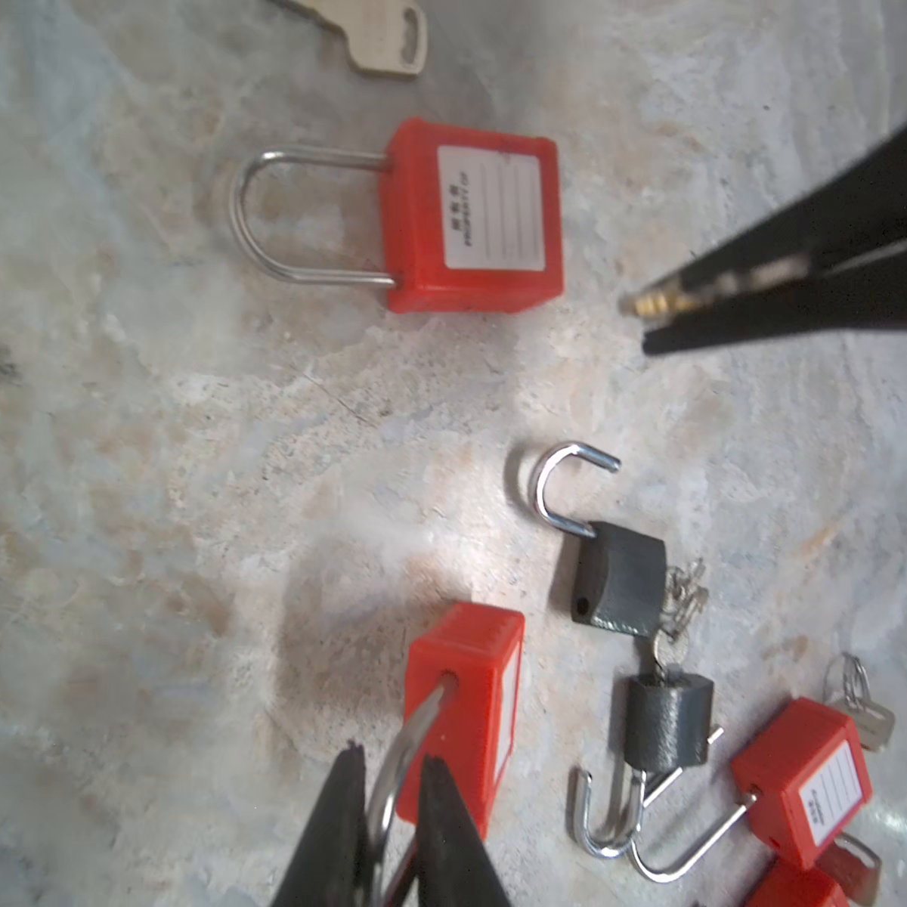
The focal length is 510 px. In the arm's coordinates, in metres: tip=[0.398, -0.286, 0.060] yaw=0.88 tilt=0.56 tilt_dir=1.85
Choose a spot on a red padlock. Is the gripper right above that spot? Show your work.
Red padlock: pixel (468, 184)
Going straight down, the gripper lands at: (320, 677)
Error right in the image ≈ 0.033 m
Error up in the image ≈ 0.120 m
Image right, in the arm's axes = (cos(yaw), sin(yaw)) = (cos(0.88), sin(0.88)) = (0.637, 0.771)
Image up, in the arm's axes = (-sin(yaw), cos(yaw)) = (-0.771, 0.637)
Move = error right * image right + error up * image up = 0.033 * (0.637, 0.771) + 0.120 * (-0.771, 0.637) = (-0.071, 0.102) m
Goal = tip + move = (0.398, -0.286) + (-0.071, 0.102) = (0.327, -0.184) m
Length of the move = sqrt((-0.071)^2 + 0.102^2) = 0.124 m
Lined up (within 0.02 m)? 0.124 >= 0.02, so no
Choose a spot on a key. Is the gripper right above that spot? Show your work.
Key: pixel (382, 51)
Going straight down, the gripper lands at: (320, 677)
Error right in the image ≈ 0.017 m
Error up in the image ≈ 0.158 m
Image right, in the arm's axes = (cos(yaw), sin(yaw)) = (cos(0.88), sin(0.88)) = (0.637, 0.771)
Image up, in the arm's axes = (-sin(yaw), cos(yaw)) = (-0.771, 0.637)
Move = error right * image right + error up * image up = 0.017 * (0.637, 0.771) + 0.158 * (-0.771, 0.637) = (-0.111, 0.114) m
Goal = tip + move = (0.398, -0.286) + (-0.111, 0.114) = (0.287, -0.172) m
Length of the move = sqrt((-0.111)^2 + 0.114^2) = 0.159 m
Lined up (within 0.02 m)? 0.159 >= 0.02, so no
